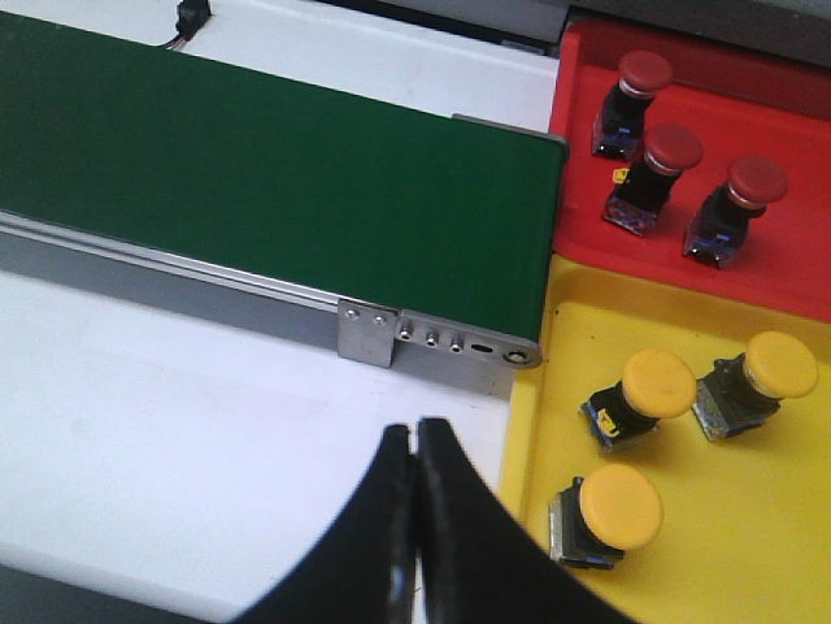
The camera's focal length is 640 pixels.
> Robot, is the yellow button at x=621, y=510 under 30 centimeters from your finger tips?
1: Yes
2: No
1: Yes
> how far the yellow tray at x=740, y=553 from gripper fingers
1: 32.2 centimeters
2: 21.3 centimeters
1: 32.2 centimeters
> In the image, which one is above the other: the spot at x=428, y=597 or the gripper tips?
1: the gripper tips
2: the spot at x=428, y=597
1: the gripper tips
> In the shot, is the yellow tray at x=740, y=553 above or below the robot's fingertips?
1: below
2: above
1: below
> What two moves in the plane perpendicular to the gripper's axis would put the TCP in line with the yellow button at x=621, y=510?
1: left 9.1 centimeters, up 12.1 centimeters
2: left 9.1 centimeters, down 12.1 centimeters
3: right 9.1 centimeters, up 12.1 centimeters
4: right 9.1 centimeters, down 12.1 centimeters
4: right 9.1 centimeters, down 12.1 centimeters
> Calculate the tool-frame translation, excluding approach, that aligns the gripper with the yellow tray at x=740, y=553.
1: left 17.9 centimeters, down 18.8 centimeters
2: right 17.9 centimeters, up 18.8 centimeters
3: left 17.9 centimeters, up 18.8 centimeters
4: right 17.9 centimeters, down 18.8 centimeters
4: right 17.9 centimeters, down 18.8 centimeters
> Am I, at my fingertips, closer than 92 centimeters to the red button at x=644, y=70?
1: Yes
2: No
1: Yes
